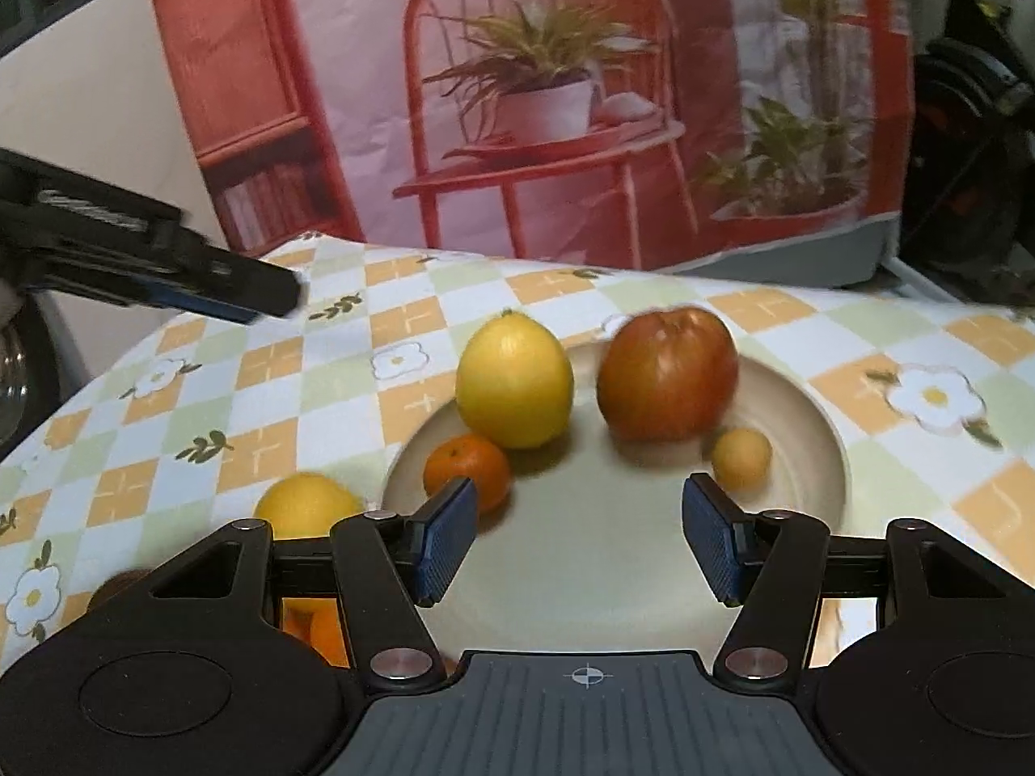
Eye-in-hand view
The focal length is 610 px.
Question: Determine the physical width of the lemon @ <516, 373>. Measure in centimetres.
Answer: approx. 5.3 cm

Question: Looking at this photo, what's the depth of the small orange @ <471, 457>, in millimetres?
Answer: approx. 251 mm

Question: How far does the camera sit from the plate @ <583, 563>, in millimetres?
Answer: approx. 233 mm

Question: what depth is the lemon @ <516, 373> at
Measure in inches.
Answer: approx. 10.5 in

